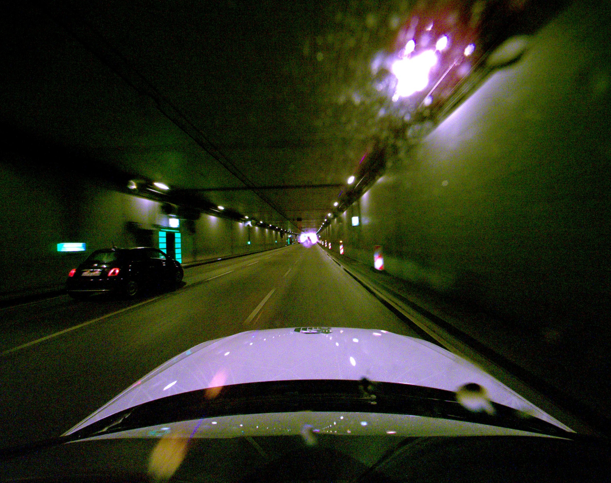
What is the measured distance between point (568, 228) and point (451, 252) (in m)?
2.44

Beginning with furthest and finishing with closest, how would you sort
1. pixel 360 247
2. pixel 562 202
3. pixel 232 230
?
pixel 232 230 > pixel 360 247 > pixel 562 202

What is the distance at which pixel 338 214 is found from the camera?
2692cm

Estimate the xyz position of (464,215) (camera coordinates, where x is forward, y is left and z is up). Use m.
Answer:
(4.76, -3.21, 0.51)

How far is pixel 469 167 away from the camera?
14.9ft

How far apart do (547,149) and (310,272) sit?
31.0 ft

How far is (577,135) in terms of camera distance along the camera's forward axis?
2695 millimetres

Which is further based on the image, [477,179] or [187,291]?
[187,291]

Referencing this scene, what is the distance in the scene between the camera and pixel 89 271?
5.59 metres

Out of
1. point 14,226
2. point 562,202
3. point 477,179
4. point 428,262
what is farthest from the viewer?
point 14,226

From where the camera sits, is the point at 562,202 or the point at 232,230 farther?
the point at 232,230

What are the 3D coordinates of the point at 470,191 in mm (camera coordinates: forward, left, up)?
(4553, -3192, 955)

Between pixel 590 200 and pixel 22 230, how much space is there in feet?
43.8

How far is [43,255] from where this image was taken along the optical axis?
7.93 m

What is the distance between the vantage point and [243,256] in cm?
2543

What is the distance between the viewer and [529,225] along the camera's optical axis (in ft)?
11.0

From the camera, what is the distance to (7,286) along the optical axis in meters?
6.94

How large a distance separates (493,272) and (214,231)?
21749mm

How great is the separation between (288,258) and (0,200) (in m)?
16.6

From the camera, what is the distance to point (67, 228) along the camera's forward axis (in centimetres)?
872

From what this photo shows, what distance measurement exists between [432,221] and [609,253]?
361cm

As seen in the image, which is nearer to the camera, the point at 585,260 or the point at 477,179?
the point at 585,260

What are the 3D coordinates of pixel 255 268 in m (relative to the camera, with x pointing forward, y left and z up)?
(13.84, 3.28, -1.70)
